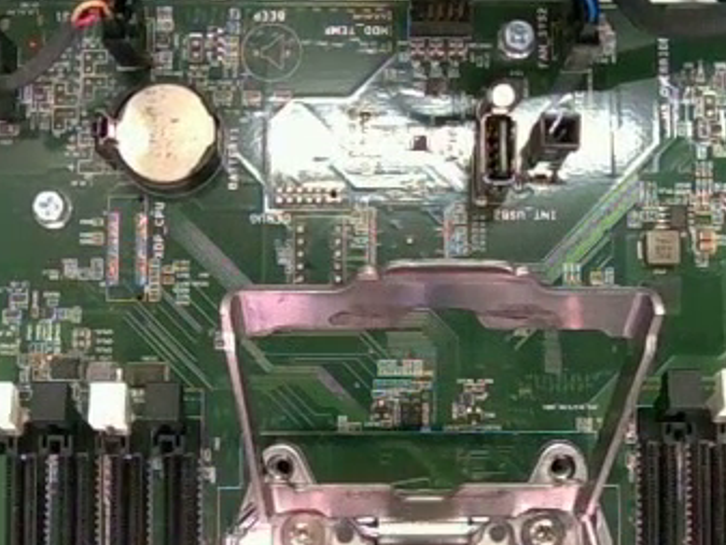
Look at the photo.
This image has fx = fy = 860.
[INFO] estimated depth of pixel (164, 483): 165 millimeters
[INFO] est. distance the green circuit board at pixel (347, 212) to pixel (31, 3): 79 millimeters
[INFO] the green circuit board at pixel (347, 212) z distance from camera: 176 millimeters
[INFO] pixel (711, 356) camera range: 171 millimeters
